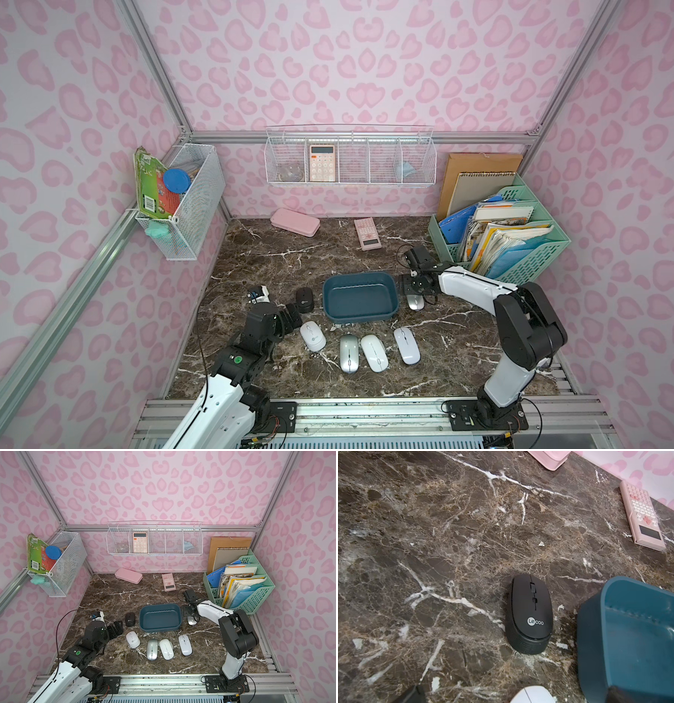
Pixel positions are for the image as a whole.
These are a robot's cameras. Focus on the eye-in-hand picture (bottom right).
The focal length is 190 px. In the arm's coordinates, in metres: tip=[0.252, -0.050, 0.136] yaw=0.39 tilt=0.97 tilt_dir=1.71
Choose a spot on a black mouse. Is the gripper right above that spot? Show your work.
Black mouse: pixel (529, 614)
Spot straight below the gripper: (473, 692)
Error right in the image ≈ 0.051 m
Error up in the image ≈ 0.075 m
Image right, in the arm's axes = (cos(yaw), sin(yaw)) = (cos(0.39), sin(0.39)) = (0.925, 0.380)
Image up, in the arm's axes = (-sin(yaw), cos(yaw)) = (-0.380, 0.925)
Move = error right · image right + error up · image up = 0.051 · (0.925, 0.380) + 0.075 · (-0.380, 0.925) = (0.019, 0.089) m
New position = tip + move = (0.252, -0.050) + (0.019, 0.089) = (0.271, 0.039) m
Distance to move = √(0.019² + 0.089²) = 0.091 m
Lined up (within 0.02 m)? 0.091 ≥ 0.02, so no
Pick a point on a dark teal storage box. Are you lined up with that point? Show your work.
Dark teal storage box: pixel (659, 653)
Spot straight below the gripper: (473, 692)
Error right in the image ≈ 0.288 m
Error up in the image ≈ 0.049 m
Image right, in the arm's axes = (cos(yaw), sin(yaw)) = (cos(0.39), sin(0.39)) = (0.925, 0.380)
Image up, in the arm's axes = (-sin(yaw), cos(yaw)) = (-0.380, 0.925)
Move = error right · image right + error up · image up = 0.288 · (0.925, 0.380) + 0.049 · (-0.380, 0.925) = (0.248, 0.155) m
New position = tip + move = (0.252, -0.050) + (0.248, 0.155) = (0.500, 0.105) m
Distance to move = √(0.248² + 0.155²) = 0.292 m
Lined up (within 0.02 m)? 0.292 ≥ 0.02, so no
